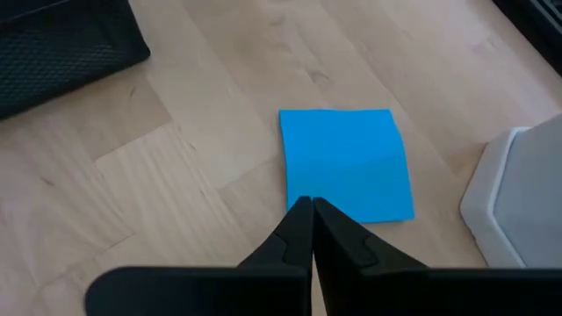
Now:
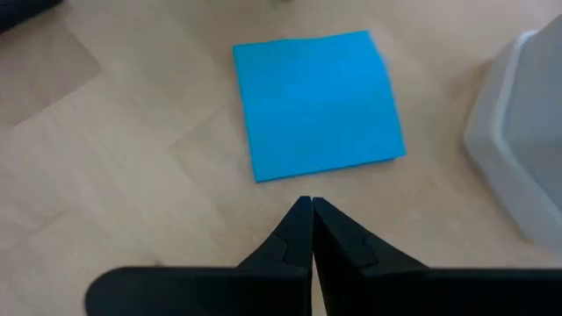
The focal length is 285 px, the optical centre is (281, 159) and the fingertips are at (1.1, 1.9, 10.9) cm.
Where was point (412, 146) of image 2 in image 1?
[419, 210]
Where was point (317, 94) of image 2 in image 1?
[345, 157]
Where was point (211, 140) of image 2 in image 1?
[253, 188]
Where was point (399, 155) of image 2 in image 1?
[409, 219]
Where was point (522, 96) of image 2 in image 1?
[512, 180]
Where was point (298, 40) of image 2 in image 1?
[333, 111]
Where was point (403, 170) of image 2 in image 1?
[410, 232]
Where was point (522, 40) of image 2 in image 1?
[513, 133]
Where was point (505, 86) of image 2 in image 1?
[498, 169]
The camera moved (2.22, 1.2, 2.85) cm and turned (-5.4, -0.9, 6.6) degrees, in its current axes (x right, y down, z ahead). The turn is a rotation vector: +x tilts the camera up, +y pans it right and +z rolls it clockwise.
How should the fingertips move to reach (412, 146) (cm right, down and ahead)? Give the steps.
Same point in image 1: (419, 210)
Lens distortion: small
Without the rotation = (419, 210) rotated by (5.4, 0.9, -6.6) degrees = (427, 167)
Parallax in y = 167 - 146 = 21 px
Pixels from centre = 167 - 159 = 8 px
Depth = (focal length × move down - pixels from centre × move ahead) / parallax = (285 × 1.2 - 8 × 2.85) / 21 = (342 - 22.8) / 21 = 319.2 / 21 = 15.2 cm
Right of the camera = (x - centre x) × depth / focal length = (412 - 281) × 15.2 / 285 = 7.0 cm
Down from the camera = (y - centre y) × depth / focal length = (146 - 159) × 15.2 / 285 = -0.7 cm
From the fingertips = (right, down, depth) - fingertips = (7.0, -0.7, 15.2) - (1.1, 1.9, 10.9) = (5.9, -2.6, 4.3) cm
Would closing now pinch that exact spot? no
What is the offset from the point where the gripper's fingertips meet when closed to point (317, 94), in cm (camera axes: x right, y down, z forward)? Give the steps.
Same point in image 1: (345, 157)
Lens distortion: small
Without the rotation = (345, 157) rotated by (5.4, 0.9, -6.6) degrees = (348, 122)
Parallax in x = 348 - 317 = 31 px
Pixels from centre = 348 - 281 = 67 px
Depth = (focal length × move right - pixels from centre × move ahead) / parallax = (285 × 2.22 - 67 × 2.85) / 31 = (632.7 - 190.95) / 31 = 441.75 / 31 = 14.2 cm
Right of the camera = (x - centre x) × depth / focal length = (317 - 281) × 14.2 / 285 = 1.8 cm
Down from the camera = (y - centre y) × depth / focal length = (94 - 159) × 14.2 / 285 = -3.2 cm
From the fingertips = (right, down, depth) - fingertips = (1.8, -3.2, 14.2) - (1.1, 1.9, 10.9) = (0.7, -5.1, 3.3) cm
Would closing now pinch that exact spot? no
